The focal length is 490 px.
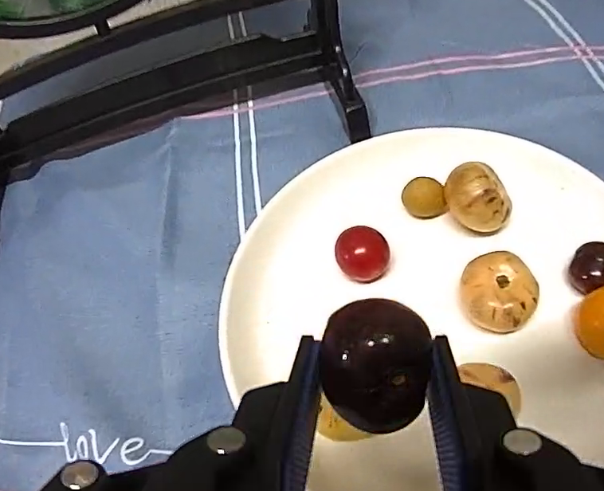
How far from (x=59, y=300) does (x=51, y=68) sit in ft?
0.579

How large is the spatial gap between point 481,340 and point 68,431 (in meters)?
0.254

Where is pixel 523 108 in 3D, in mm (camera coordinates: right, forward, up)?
(171, 343, 107)

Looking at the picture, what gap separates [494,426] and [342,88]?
0.322 meters

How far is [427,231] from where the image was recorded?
0.985ft

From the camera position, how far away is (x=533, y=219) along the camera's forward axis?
0.286m

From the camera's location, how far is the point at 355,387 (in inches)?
4.17

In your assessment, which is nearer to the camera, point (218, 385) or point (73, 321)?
point (218, 385)

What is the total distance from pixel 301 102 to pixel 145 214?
0.528 ft

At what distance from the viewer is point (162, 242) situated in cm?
33.3

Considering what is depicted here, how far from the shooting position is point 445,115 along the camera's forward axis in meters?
0.357

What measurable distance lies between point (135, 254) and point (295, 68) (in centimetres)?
19.7

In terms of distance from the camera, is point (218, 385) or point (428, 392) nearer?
point (428, 392)

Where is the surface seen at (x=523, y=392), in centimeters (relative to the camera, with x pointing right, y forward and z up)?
(11.5, 23.3, -8.0)

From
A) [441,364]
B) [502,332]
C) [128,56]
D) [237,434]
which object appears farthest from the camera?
[128,56]

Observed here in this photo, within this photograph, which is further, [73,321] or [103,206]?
[103,206]

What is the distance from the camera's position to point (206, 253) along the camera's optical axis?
1.060ft

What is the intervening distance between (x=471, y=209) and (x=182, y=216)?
199mm

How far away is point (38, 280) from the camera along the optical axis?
0.337 m

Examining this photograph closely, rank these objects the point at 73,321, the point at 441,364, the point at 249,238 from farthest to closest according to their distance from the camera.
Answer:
the point at 73,321
the point at 249,238
the point at 441,364

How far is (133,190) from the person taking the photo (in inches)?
14.56

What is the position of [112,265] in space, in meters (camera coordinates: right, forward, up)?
(-0.136, 0.331, -0.015)

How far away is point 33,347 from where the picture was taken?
0.997 ft
